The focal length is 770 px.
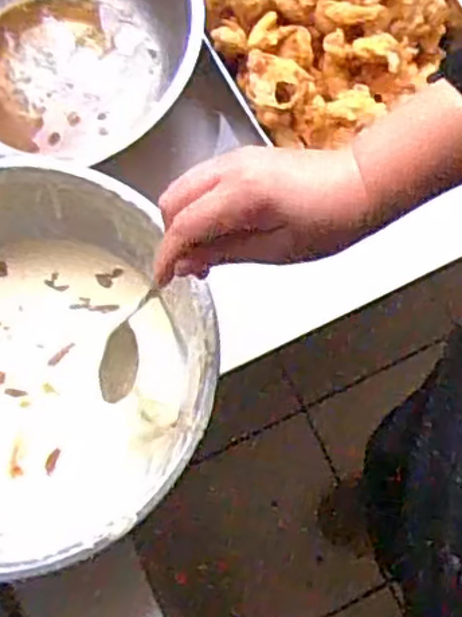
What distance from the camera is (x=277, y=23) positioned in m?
0.578

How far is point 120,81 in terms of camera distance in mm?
622

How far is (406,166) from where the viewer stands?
0.404 meters

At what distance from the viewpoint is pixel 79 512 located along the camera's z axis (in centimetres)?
53.0

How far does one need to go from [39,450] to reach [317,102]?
1.045 ft

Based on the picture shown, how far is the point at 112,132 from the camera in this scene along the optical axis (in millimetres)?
609

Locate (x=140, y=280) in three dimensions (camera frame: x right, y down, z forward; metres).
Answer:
(-0.065, -0.022, 0.573)

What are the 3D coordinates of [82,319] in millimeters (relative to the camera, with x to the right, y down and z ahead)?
(-104, 6, 567)

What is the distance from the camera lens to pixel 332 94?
588 millimetres

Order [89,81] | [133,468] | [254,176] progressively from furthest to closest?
1. [89,81]
2. [133,468]
3. [254,176]

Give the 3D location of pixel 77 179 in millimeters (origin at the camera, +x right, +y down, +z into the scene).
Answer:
(-103, -89, 534)

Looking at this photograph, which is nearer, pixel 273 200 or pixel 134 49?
pixel 273 200

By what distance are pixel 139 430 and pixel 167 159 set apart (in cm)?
21.5

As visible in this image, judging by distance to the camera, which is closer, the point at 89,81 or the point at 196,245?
the point at 196,245

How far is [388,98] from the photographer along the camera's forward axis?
584 mm

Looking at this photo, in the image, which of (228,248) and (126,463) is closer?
(228,248)

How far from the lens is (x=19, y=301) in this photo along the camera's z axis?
0.572 metres

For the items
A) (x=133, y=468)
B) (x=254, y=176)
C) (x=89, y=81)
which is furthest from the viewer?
(x=89, y=81)

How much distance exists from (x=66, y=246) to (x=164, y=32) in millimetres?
194

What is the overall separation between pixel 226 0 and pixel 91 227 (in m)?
0.197

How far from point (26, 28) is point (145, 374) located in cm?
29.9

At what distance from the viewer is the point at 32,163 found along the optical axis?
0.524m

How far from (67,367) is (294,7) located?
1.029 ft
